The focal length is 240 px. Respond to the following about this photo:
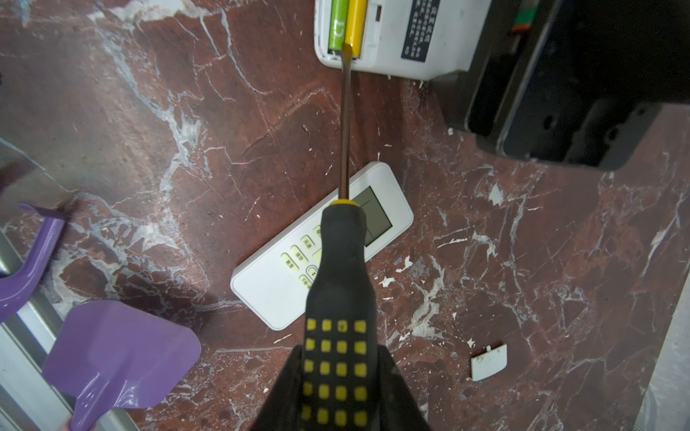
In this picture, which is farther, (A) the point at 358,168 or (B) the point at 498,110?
(A) the point at 358,168

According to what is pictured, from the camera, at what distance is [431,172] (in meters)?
0.20

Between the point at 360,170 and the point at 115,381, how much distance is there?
21.9 centimetres

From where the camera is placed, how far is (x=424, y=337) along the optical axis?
24.7cm

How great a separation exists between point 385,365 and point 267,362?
6.68 inches

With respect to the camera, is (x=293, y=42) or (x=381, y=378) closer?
(x=381, y=378)

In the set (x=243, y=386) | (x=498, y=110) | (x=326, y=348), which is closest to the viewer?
(x=326, y=348)

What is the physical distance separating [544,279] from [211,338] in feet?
1.12

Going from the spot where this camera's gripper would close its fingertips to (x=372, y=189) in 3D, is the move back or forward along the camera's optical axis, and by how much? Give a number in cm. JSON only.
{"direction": "forward", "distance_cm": 7.3}

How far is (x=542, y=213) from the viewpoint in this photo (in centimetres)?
24.5

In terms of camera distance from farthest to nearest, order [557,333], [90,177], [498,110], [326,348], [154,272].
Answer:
[557,333] > [154,272] > [90,177] > [498,110] > [326,348]

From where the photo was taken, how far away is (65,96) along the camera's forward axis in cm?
12.5

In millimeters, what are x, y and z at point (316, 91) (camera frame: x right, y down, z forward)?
(-13, -76, 156)

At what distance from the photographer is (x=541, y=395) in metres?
0.35

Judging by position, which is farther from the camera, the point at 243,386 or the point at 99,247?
the point at 243,386

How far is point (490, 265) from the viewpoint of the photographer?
245 millimetres

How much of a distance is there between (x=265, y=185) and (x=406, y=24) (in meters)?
0.12

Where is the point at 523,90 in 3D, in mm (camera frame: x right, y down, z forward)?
(61, -38, 78)

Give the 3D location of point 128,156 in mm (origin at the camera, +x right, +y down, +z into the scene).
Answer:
(-118, -33, 139)

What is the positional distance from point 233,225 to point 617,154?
0.20 m

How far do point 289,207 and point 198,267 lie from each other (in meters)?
0.07

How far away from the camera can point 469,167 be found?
20.5cm

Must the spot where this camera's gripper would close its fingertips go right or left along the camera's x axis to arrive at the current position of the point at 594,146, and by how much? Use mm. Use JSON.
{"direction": "right", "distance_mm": 101}

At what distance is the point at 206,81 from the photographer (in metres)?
0.14

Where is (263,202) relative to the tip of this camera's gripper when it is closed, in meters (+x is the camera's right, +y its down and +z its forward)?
(-0.048, -0.060, 0.073)

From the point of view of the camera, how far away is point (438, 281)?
0.23 metres

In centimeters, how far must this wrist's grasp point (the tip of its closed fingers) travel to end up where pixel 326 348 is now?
3.6
